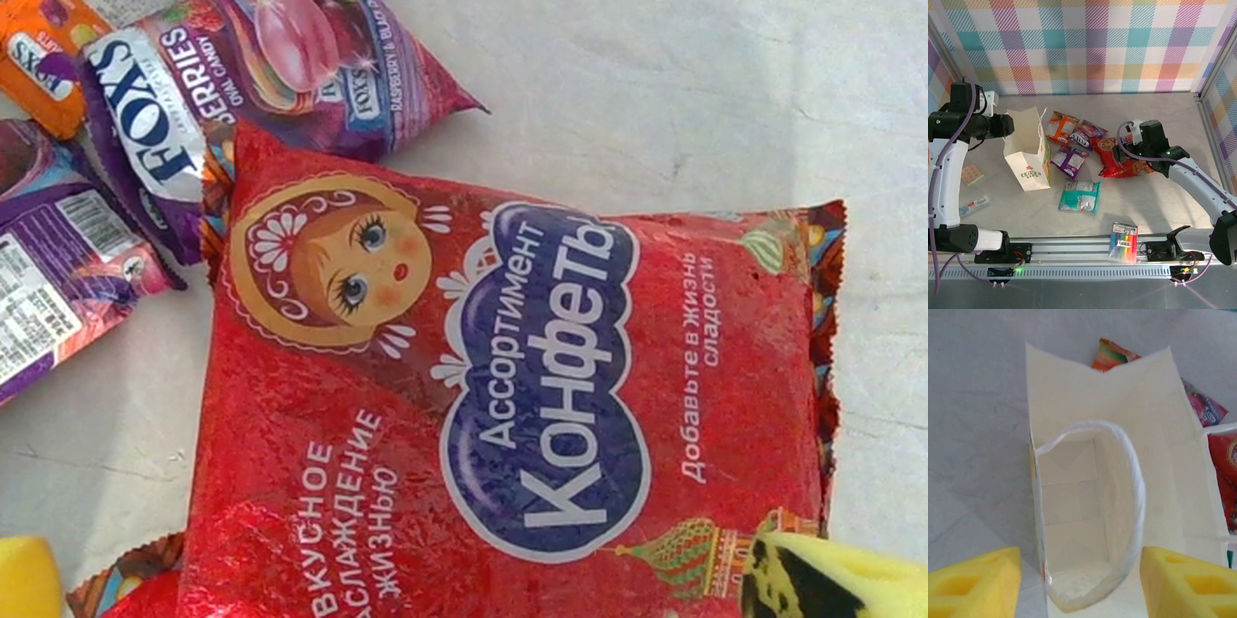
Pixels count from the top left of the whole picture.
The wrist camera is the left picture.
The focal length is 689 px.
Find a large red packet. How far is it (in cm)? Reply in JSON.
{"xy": [502, 470], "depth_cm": 19.8}
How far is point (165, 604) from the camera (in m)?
0.21
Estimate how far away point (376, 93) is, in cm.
29.0
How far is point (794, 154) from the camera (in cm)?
29.0
